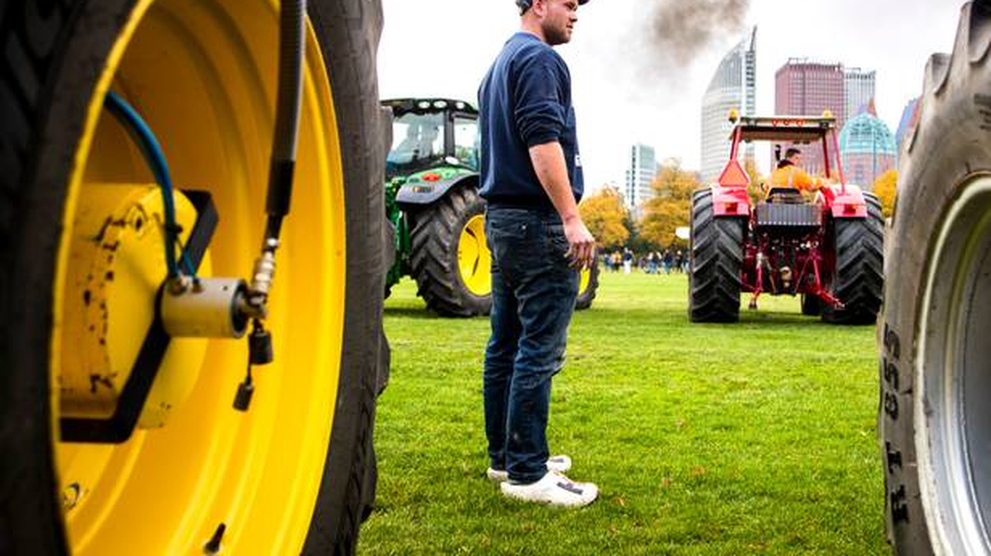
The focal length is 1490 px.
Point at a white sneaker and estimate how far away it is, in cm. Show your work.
Location: (554, 492)
Edges: (502, 489), (599, 492)
Apparent size = √((599 - 502)² + (492 - 489)²) = 97 px
Physical size ≈ 31.8 cm
Depth = focal length · physical size / apparent size = 1490 · 31.8 / 97 = 488.5 cm
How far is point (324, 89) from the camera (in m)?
3.429
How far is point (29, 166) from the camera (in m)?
2.561
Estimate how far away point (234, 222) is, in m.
3.412
